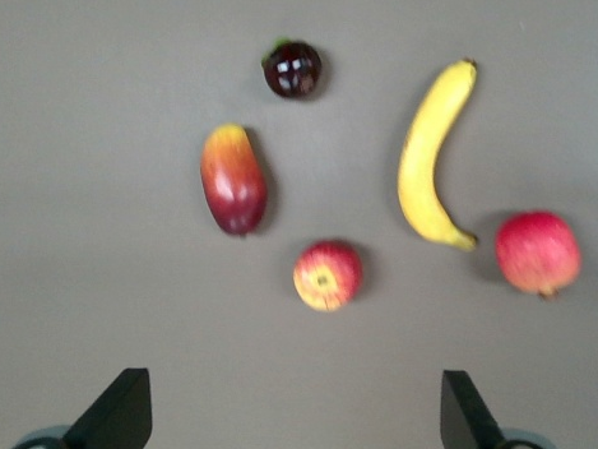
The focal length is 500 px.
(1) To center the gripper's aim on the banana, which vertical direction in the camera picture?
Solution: Shift up, then it points at the banana.
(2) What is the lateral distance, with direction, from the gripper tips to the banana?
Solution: 115 mm right, roughly.
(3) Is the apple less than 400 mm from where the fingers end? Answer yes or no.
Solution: yes
